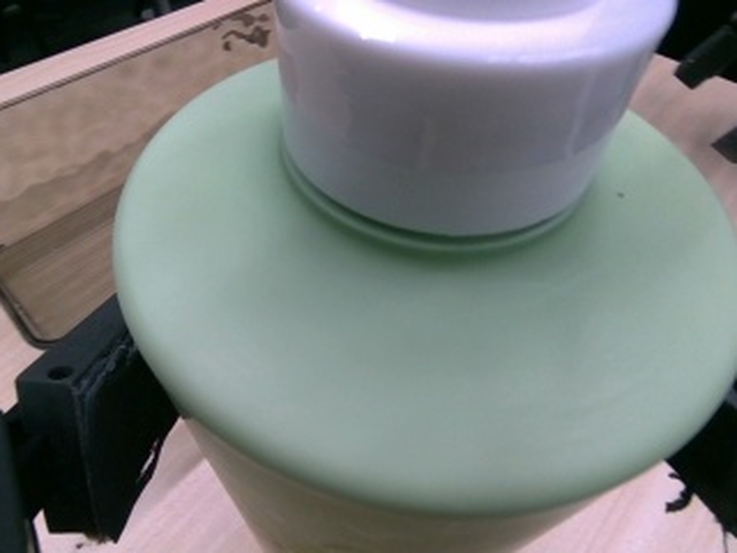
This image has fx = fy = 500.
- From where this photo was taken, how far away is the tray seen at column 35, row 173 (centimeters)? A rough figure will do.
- approx. 27 centimeters
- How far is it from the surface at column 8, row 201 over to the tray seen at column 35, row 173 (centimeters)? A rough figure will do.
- approx. 2 centimeters
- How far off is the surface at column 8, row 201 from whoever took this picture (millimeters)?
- approx. 271 millimeters
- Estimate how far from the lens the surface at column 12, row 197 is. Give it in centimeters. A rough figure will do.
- approx. 27 centimeters
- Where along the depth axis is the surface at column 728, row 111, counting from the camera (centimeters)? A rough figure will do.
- approx. 42 centimeters
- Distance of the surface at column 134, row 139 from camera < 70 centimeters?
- yes
